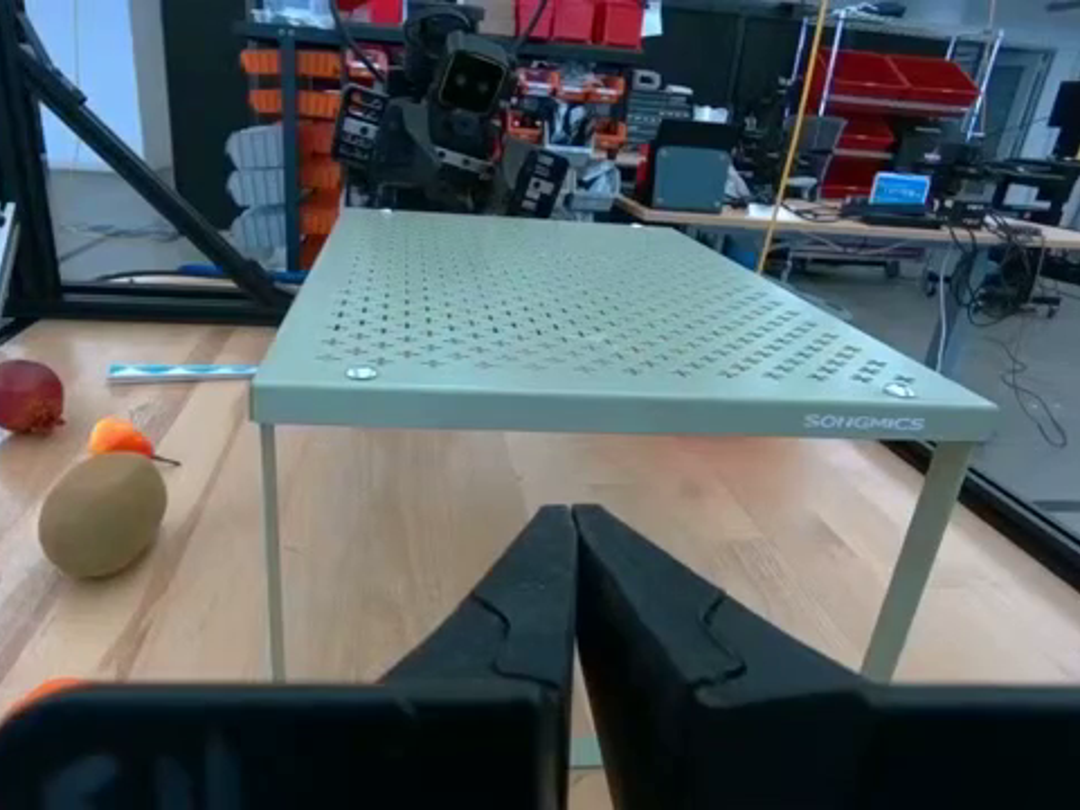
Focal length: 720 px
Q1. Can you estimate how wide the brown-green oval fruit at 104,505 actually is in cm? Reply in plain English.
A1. The brown-green oval fruit at 104,505 is approximately 6 cm in width.

